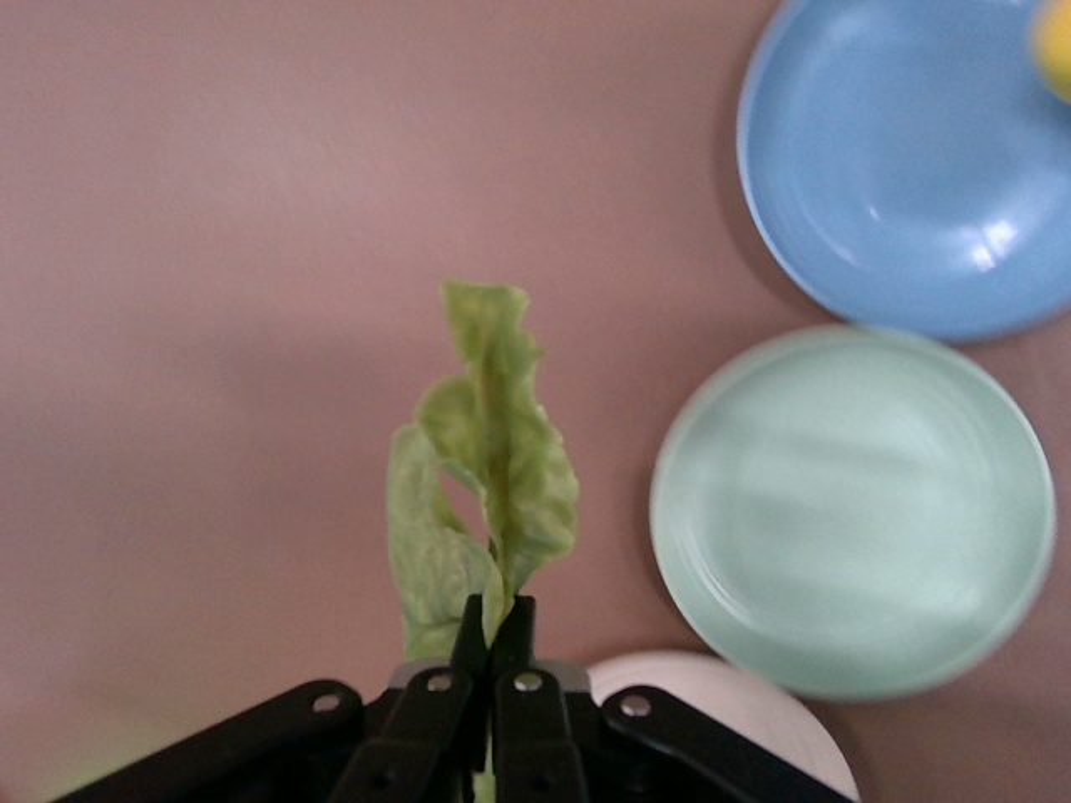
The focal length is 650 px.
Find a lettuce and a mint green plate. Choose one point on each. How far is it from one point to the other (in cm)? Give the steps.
Lettuce: pixel (481, 430), depth: about 14.8 cm
Mint green plate: pixel (854, 502), depth: about 35.1 cm
Offset across the image: about 19.0 cm
Depth offset = 35.1 - 14.8 = 20.3 cm
Total distance = sqrt(offset across the image^2 + depth offset^2) = sqrt(19.0^2 + 20.3^2) = 27.8 cm
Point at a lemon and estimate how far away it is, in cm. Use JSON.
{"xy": [1046, 42], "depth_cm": 29.3}
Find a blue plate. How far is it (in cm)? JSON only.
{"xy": [906, 138], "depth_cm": 32.2}
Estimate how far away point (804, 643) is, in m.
0.363
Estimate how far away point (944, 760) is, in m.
0.367
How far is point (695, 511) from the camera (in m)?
0.356
